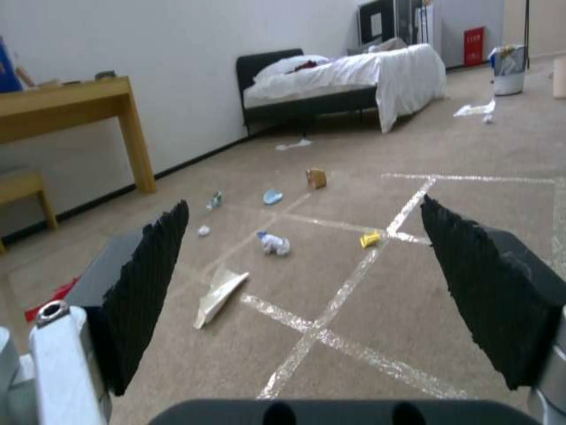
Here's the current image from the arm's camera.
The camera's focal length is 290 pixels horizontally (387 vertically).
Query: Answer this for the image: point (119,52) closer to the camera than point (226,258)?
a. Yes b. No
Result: b
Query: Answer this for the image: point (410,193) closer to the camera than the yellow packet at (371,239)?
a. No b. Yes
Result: a
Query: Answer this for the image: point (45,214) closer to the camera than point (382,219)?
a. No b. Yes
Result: a
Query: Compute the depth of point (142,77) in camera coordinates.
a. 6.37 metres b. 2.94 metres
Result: b
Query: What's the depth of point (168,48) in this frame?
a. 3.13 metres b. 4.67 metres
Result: a
